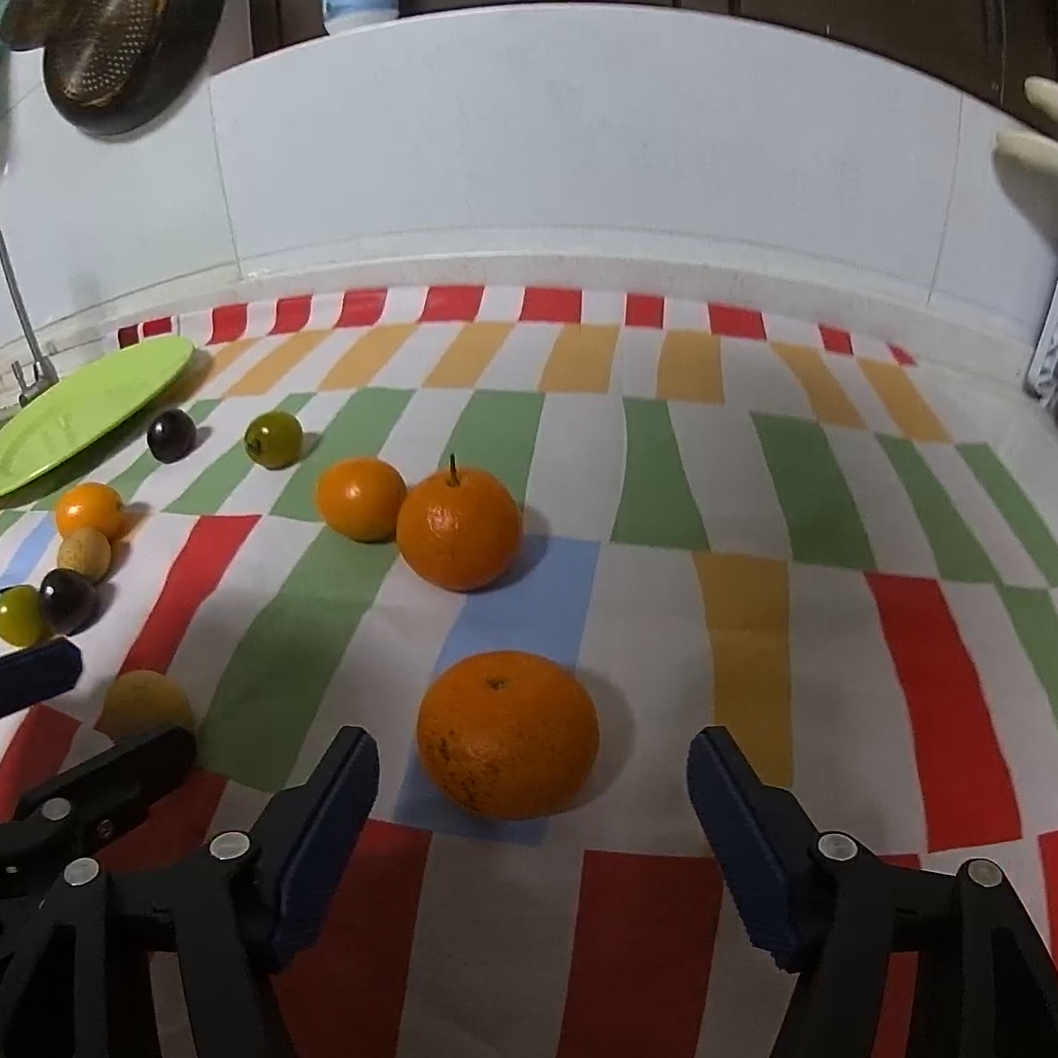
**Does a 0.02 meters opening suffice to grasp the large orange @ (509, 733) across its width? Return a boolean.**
False

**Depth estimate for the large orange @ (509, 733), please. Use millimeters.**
That's 111 millimeters.

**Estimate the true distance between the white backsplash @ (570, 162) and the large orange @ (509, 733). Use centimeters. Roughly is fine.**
About 39 centimeters, straight-line.

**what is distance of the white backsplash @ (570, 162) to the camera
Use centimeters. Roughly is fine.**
31 centimeters, roughly.

